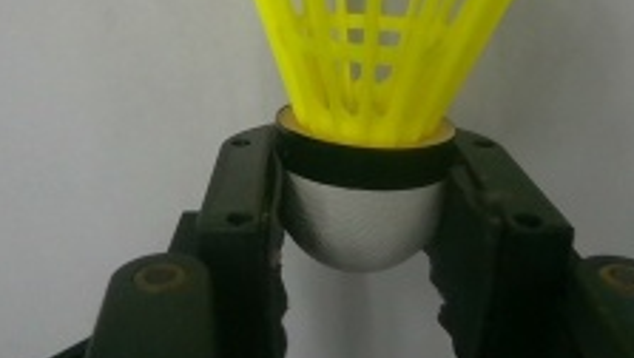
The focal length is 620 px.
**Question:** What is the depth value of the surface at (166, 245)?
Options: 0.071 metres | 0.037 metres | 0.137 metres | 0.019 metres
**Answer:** 0.137 metres

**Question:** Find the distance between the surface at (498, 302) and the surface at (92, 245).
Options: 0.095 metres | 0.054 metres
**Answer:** 0.095 metres

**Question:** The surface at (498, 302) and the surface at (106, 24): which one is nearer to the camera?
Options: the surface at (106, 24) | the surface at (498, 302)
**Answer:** the surface at (498, 302)

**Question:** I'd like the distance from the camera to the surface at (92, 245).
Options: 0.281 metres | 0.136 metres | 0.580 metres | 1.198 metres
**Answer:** 0.136 metres

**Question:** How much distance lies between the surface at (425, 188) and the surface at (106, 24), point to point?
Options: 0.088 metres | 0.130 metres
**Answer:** 0.088 metres

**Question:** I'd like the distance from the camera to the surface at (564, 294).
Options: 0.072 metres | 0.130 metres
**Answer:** 0.072 metres

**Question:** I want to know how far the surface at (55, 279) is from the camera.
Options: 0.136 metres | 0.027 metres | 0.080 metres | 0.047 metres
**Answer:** 0.136 metres

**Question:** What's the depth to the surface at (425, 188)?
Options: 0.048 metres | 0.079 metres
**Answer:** 0.079 metres

